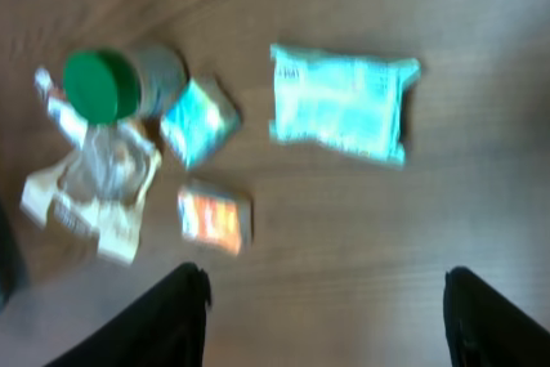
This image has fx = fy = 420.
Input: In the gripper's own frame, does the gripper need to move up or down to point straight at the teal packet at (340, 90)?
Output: Move down.
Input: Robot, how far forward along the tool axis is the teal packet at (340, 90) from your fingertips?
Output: Looks like 23.3 centimeters.
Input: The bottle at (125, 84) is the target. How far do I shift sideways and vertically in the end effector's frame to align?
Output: The gripper should go 17.4 centimeters left and 3.4 centimeters down.
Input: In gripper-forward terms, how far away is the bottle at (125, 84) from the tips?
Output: Around 25.6 centimeters to go.
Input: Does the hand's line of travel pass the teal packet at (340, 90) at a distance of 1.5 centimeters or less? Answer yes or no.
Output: No
